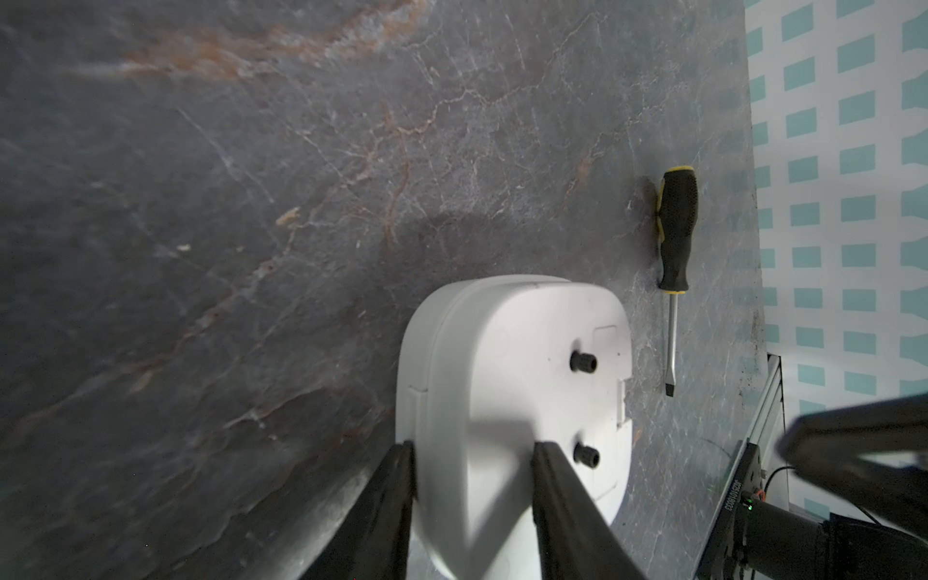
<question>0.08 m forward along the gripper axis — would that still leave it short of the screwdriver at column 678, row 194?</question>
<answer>yes</answer>
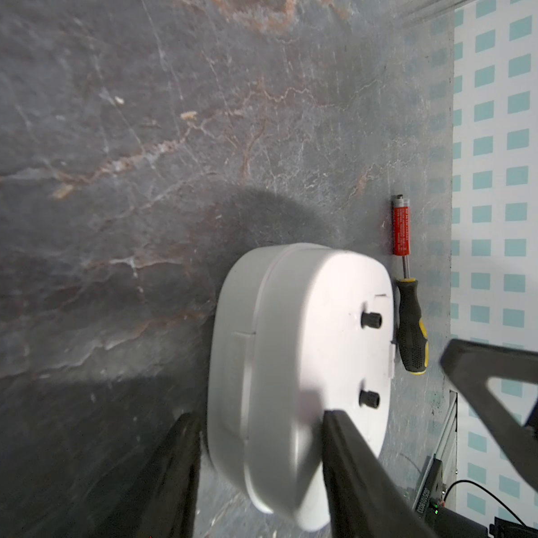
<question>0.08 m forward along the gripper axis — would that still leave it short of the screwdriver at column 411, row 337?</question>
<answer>yes</answer>
